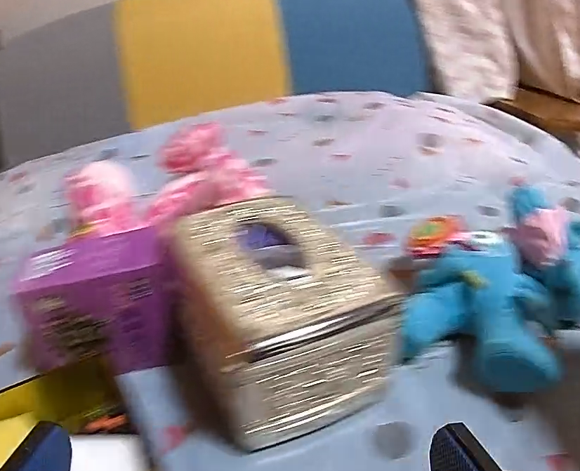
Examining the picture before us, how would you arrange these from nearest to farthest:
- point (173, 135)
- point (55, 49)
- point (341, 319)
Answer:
point (341, 319) → point (173, 135) → point (55, 49)

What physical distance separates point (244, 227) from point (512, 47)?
120.9 cm

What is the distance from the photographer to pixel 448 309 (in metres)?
0.329

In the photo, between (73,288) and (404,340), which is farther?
(404,340)

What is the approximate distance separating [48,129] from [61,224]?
19.51 inches

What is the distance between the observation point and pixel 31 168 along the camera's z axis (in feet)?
2.604

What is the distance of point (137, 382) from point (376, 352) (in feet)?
0.630

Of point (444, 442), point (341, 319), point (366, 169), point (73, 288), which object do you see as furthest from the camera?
point (366, 169)

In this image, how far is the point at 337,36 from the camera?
97.1 centimetres

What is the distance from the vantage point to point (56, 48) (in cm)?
87.8

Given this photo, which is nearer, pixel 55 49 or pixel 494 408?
pixel 494 408

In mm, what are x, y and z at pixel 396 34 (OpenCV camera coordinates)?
(275, -515, 994)

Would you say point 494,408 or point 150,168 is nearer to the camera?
point 494,408

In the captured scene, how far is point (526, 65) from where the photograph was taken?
1106mm

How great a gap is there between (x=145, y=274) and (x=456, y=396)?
249 millimetres

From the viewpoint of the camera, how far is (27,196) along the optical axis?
64.6 centimetres

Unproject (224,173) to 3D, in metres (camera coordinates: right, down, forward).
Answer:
(-0.054, -0.053, 0.356)

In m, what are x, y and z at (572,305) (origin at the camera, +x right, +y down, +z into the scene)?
(0.265, 0.054, 0.336)

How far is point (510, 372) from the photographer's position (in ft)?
0.903

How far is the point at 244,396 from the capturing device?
9.01 inches

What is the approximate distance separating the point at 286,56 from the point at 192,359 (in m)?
0.820

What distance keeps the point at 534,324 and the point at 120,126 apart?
3.017 ft

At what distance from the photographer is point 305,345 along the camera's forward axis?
0.752ft
